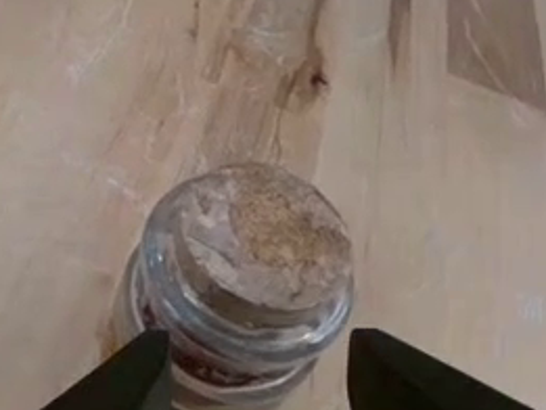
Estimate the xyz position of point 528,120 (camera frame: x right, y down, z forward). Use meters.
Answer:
(0.096, -0.032, 0.275)

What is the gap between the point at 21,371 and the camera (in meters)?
0.142

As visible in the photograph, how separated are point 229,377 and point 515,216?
0.483 feet

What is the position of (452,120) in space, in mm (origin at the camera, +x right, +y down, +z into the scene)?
(64, -30, 258)

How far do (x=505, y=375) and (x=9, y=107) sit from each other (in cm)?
15.7

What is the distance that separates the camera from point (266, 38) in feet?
0.826

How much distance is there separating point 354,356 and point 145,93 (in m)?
0.141

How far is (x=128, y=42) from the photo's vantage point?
0.224 metres

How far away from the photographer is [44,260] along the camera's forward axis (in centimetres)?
16.1

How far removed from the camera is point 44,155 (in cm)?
18.1

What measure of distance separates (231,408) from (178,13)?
15.9 cm

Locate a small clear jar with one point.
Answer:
[241,304]

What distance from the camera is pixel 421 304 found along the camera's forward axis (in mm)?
197

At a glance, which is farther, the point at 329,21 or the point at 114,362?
the point at 329,21

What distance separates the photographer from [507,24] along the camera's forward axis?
318 mm

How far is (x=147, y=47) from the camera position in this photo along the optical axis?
0.225m

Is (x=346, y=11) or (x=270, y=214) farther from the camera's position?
(x=346, y=11)

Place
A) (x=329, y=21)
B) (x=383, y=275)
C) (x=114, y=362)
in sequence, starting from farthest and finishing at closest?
1. (x=329, y=21)
2. (x=383, y=275)
3. (x=114, y=362)
